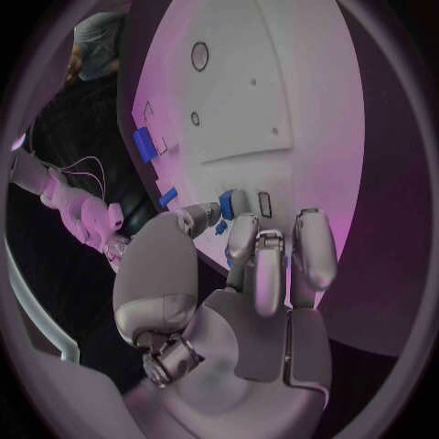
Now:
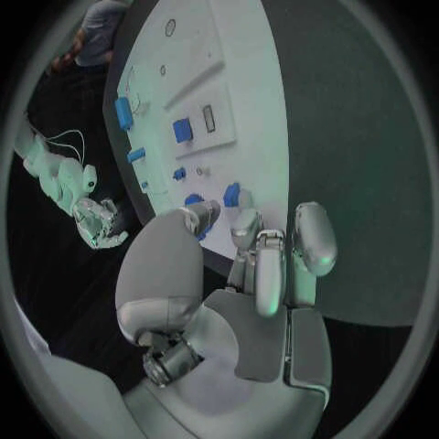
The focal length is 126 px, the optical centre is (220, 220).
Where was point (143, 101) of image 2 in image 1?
[170, 145]
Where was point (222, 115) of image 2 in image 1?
[284, 209]
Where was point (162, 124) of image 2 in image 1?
[199, 177]
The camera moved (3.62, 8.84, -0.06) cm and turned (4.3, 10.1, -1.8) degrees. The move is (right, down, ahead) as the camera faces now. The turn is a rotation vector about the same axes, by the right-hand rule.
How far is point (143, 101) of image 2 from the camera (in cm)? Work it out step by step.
In image 1: (170, 145)
Lens distortion: too large to triangulate
Depth by eye ≈ 15.4 cm
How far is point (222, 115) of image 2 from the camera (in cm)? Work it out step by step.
In image 1: (284, 209)
Lens distortion: too large to triangulate
Depth by eye ≈ 11.3 cm
